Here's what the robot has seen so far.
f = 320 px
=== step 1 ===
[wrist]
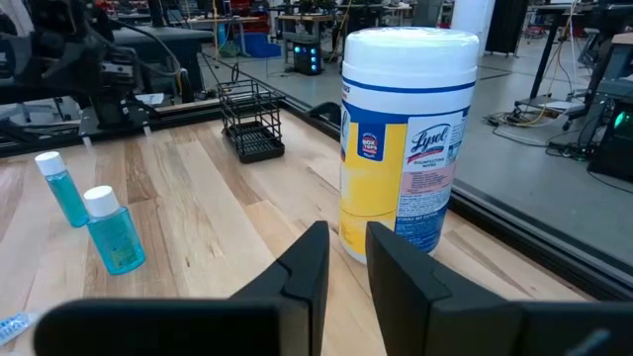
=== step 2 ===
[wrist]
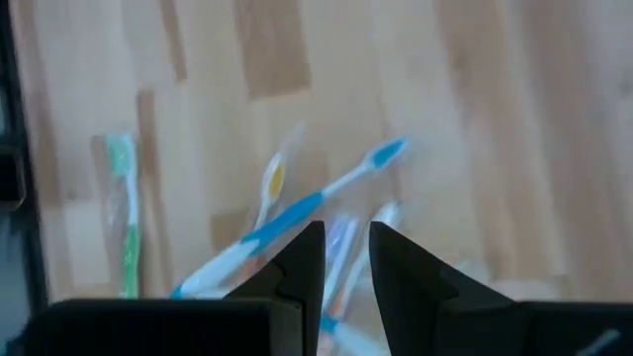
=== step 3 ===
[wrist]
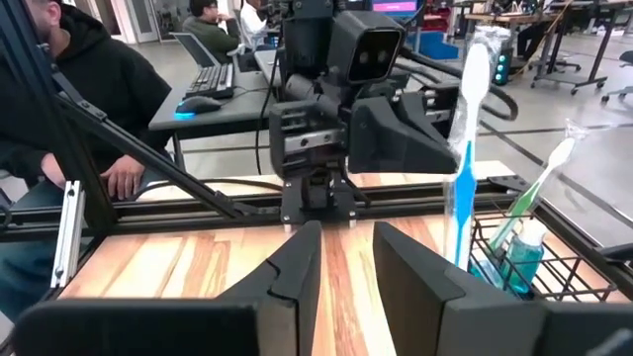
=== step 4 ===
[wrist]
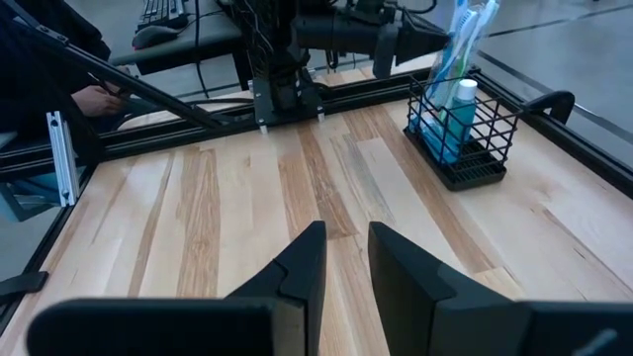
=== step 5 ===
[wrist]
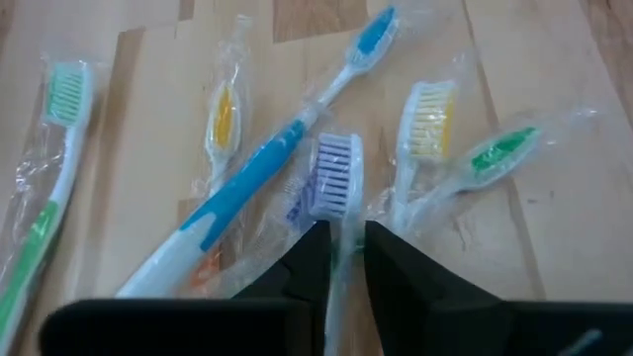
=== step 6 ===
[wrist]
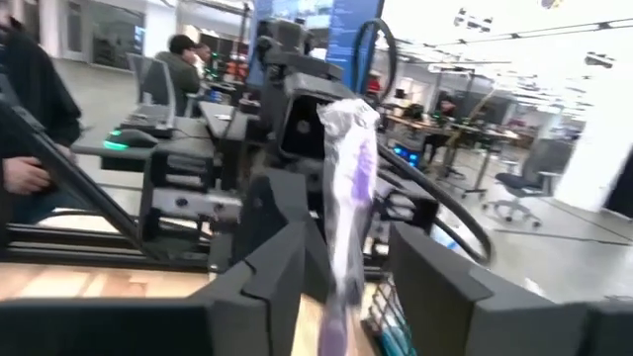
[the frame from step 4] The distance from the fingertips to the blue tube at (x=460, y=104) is 38.7 centimetres.
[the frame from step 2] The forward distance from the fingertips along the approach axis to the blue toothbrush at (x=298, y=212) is 8.9 centimetres.
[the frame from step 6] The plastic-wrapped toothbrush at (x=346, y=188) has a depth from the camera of 11.8 centimetres.
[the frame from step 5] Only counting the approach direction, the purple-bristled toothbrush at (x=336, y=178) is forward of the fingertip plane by 1.5 centimetres.
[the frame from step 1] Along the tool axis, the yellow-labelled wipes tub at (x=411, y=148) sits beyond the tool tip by 14.5 centimetres.
